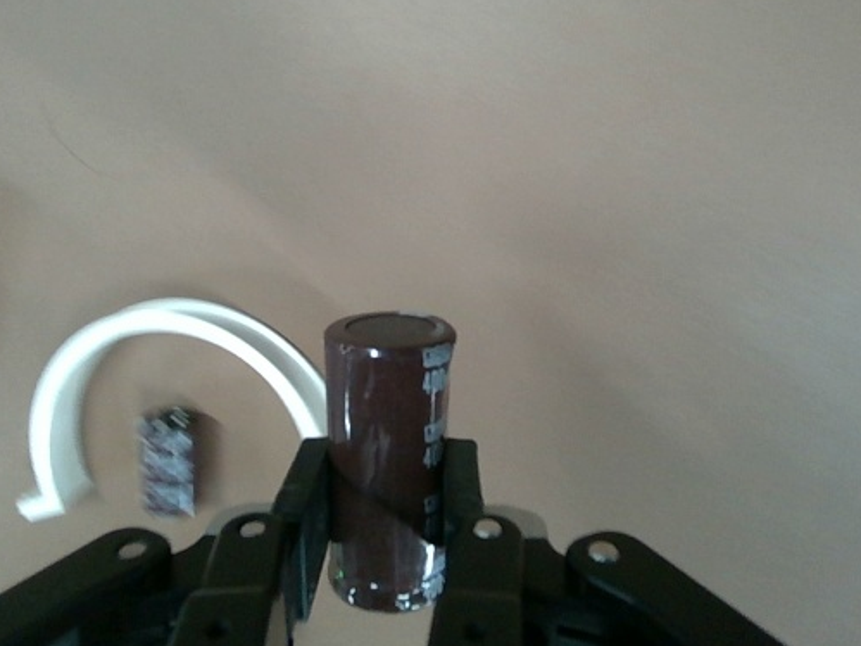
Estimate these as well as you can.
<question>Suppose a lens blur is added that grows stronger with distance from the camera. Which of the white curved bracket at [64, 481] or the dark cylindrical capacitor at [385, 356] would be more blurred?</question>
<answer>the white curved bracket</answer>
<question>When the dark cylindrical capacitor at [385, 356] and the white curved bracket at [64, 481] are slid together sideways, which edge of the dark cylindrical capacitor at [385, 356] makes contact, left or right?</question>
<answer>left</answer>
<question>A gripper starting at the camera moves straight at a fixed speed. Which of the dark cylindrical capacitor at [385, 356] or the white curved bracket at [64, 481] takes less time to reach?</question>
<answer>the dark cylindrical capacitor</answer>
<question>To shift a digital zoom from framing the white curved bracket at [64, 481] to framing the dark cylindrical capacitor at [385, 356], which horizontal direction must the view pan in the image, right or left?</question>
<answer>right</answer>
